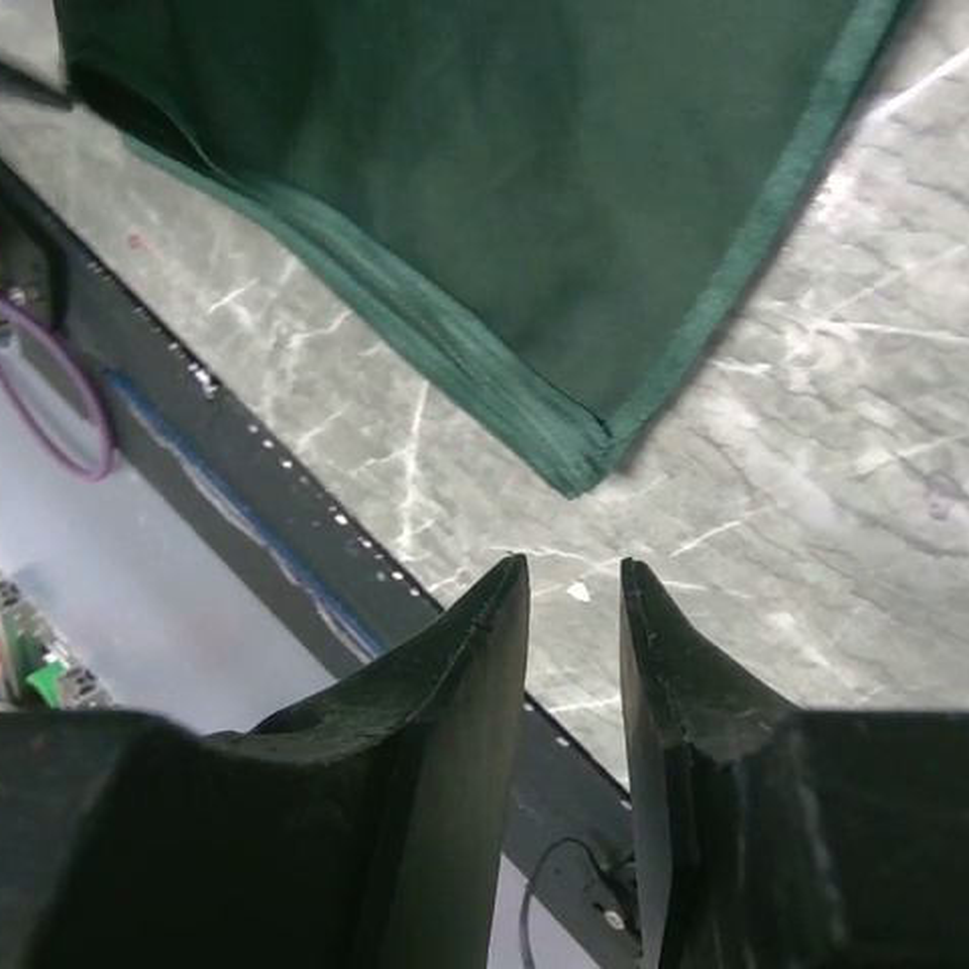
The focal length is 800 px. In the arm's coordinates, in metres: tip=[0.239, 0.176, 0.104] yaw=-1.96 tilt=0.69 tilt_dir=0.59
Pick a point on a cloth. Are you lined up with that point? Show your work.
Cloth: at (546, 190)
Spot straight below the gripper: (775, 410)
Offset right in the image ≈ -0.074 m
Offset up in the image ≈ 0.051 m
Image right, in the arm's axes = (cos(yaw), sin(yaw)) = (cos(-1.96), sin(-1.96)) = (-0.379, -0.925)
Image up, in the arm's axes = (-sin(yaw), cos(yaw)) = (0.925, -0.379)
Move = offset right · image right + offset up · image up = -0.074 · (-0.379, -0.925) + 0.051 · (0.925, -0.379) = (0.075, 0.049) m
Goal = tip + move = (0.239, 0.176) + (0.075, 0.049) = (0.314, 0.225) m
Distance to move = √(0.075² + 0.049²) = 0.090 m
Lined up (within 0.02 m)? 0.090 ≥ 0.02, so no
